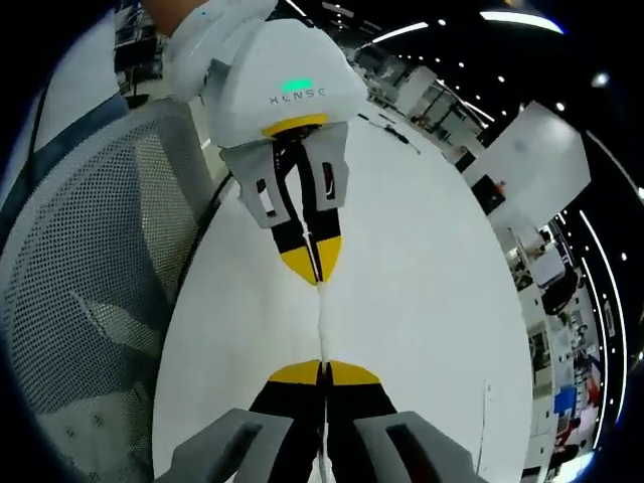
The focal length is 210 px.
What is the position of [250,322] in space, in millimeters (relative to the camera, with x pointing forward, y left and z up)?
(208, 77, -69)

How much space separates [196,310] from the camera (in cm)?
18.8

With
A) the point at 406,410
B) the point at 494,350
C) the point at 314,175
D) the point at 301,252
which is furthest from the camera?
the point at 494,350

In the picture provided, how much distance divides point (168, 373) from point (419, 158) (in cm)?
105.5

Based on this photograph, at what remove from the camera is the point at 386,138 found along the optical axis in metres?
0.75

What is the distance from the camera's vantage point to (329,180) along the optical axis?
0.14 meters

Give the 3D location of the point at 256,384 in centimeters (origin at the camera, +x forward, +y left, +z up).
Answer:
(17.7, 6.7, -12.8)

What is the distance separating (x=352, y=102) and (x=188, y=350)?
0.23 metres

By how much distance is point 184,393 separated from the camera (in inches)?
5.48

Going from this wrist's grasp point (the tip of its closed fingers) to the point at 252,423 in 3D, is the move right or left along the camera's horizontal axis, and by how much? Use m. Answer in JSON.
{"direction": "left", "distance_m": 0.033}

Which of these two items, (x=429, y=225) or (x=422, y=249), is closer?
(x=422, y=249)

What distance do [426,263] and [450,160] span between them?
1433 mm

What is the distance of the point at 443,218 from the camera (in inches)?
22.59

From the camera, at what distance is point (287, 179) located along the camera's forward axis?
0.35 meters

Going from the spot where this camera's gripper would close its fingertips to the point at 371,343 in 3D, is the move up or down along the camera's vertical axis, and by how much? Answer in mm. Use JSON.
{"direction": "down", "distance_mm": 58}

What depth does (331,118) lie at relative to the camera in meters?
0.07

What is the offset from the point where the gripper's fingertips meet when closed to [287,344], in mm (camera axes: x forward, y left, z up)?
(86, 50, -39)

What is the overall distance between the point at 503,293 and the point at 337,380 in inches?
33.30

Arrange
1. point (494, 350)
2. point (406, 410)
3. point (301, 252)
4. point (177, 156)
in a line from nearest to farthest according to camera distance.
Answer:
point (301, 252) → point (177, 156) → point (406, 410) → point (494, 350)

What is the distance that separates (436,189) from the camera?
0.69 metres

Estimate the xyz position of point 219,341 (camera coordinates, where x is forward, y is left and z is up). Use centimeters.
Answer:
(18.4, 10.4, -8.5)

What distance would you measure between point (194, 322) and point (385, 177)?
1.745ft

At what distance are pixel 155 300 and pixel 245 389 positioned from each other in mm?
139

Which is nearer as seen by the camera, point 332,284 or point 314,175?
point 314,175

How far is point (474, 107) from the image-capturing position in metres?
3.29

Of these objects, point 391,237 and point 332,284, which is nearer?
point 332,284

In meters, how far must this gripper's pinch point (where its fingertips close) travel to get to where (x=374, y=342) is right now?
0.15
